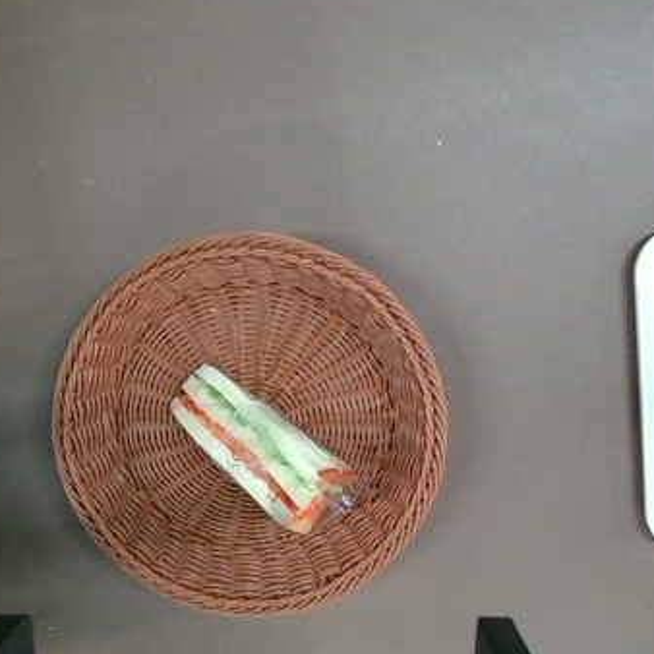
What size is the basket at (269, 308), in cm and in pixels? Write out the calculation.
Real size ~ 29.0 cm
Edges: (53, 424), (445, 424)
Size in the image = 445 - 53 = 392 px
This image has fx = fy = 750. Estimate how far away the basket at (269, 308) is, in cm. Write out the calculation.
Distance = focal length * real size / size in the image = 750 * 29.0 / 392 = 55.5 cm
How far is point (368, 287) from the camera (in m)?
0.53
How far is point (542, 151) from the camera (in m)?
0.57
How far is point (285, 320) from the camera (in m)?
0.58
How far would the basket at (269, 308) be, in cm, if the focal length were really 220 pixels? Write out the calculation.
Distance = focal length * real size / size in the image = 220 * 29.0 / 392 = 16.3 cm
